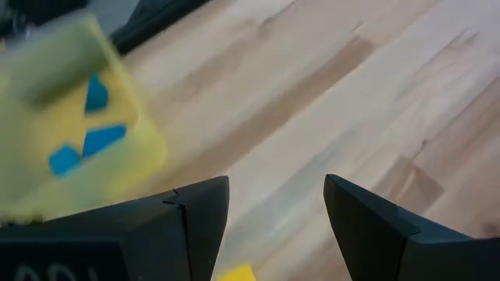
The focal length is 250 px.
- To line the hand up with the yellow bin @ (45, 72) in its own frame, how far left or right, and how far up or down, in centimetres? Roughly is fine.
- Left by 25cm / up by 3cm
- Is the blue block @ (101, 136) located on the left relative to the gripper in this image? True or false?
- True
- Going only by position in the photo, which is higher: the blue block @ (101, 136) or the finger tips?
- The blue block @ (101, 136)
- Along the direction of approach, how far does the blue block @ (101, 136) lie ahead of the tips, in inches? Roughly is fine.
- 6in
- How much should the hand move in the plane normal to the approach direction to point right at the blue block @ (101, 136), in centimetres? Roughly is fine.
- Left by 17cm / down by 3cm
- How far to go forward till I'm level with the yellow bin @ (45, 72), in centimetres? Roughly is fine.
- 21cm
